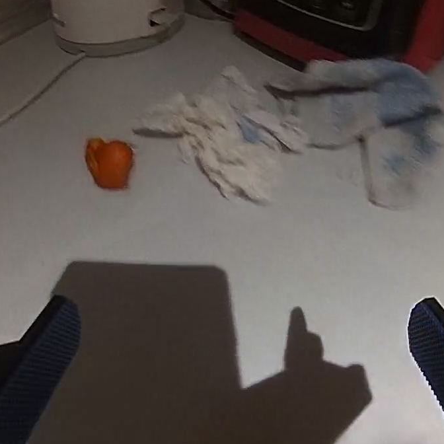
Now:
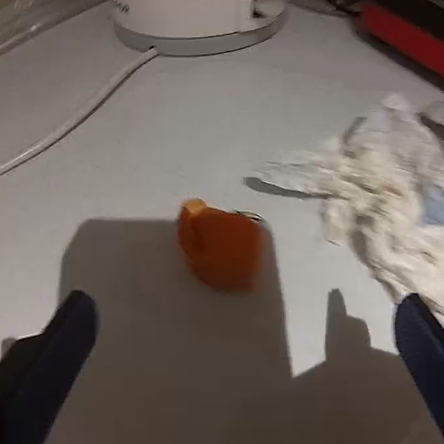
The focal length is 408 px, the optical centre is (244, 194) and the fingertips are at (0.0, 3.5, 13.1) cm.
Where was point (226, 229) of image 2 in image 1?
[112, 152]
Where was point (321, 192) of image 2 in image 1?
[176, 131]
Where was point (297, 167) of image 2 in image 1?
[158, 115]
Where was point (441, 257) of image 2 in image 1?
[249, 163]
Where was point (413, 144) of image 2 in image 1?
[242, 97]
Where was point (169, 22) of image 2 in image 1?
[92, 32]
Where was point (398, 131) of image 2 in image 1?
[232, 90]
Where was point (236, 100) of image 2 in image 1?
[135, 83]
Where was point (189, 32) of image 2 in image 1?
[106, 39]
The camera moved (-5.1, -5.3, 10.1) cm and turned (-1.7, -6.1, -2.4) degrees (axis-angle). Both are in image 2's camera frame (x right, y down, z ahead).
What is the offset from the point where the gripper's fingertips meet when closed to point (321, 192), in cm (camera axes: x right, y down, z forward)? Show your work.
In image 1: (176, 131)
Lens distortion: small
Without the rotation = (176, 131) rotated by (1.7, 6.1, 2.4) degrees = (223, 117)
Parallax in x = 223 − 321 = -98 px
Pixels from centre = 223 − 244 = -21 px
Depth = (focal length × move right − pixels from centre × move ahead) / parallax = (408 × (-5.1) − (-21) × 10.1) / (-98) = (-2080.8 − (-212.1)) / (-98) = -1868.7 / (-98) = 19.1 cm
Right of the camera = (x − centre x) × depth / focal length = (321 − 244) × 19.1 / 408 = 3.6 cm
Down from the camera = (y − centre y) × depth / focal length = (192 − 194) × 19.1 / 408 = -0.1 cm
Offset = (right, down, depth) − fingertips = (3.6, -0.1, 19.1) − (0.0, 3.5, 13.1) = (3.6, -3.6, 6.0) cm
Is that point where the fingertips would close? no
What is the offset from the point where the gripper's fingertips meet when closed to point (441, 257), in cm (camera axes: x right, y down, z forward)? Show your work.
In image 1: (249, 163)
Lens distortion: too large to triangulate
Estimated depth ≈ 15.6 cm
Right of the camera ≈ 8.3 cm
Down from the camera ≈ 2.6 cm
Offset = (right, down, depth) − fingertips = (8.3, 2.6, 15.6) − (0.0, 3.5, 13.1) = (8.3, -0.9, 2.5) cm
Is that point where the fingertips would close? no
